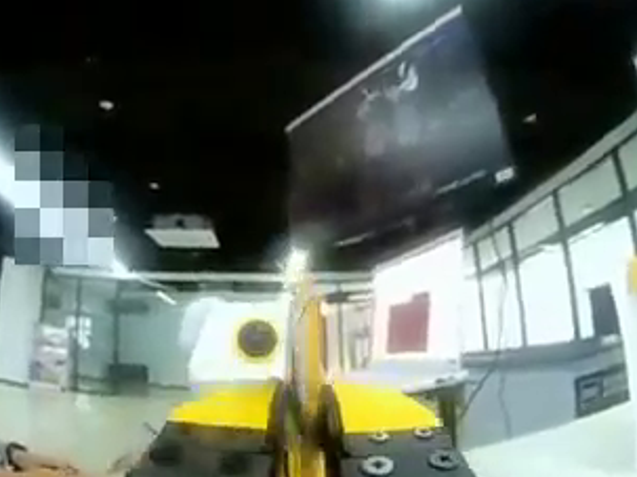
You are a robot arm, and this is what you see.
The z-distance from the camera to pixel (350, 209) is ninety-seven centimetres.
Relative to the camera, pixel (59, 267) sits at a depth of five hundred three centimetres.
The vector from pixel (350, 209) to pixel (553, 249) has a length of four hundred thirty centimetres.
